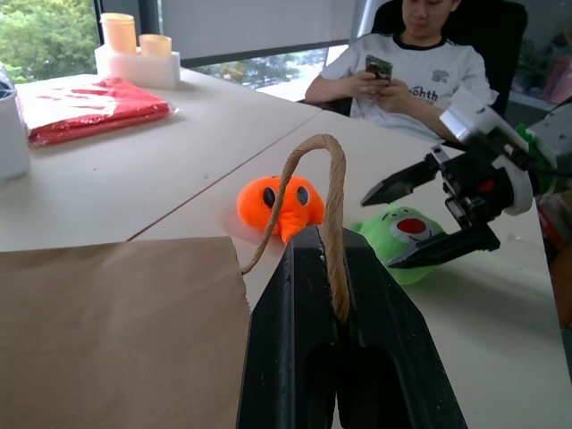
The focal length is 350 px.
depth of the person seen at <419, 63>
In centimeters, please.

The depth is 103.6 cm.

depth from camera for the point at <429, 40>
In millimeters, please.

Its depth is about 1031 mm.

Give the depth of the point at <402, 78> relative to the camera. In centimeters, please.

104.8 cm or so.

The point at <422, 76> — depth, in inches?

I'd estimate 40.8 in.

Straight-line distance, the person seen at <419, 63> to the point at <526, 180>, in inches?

Estimated: 35.8 in.

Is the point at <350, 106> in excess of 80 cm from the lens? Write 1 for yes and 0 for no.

1

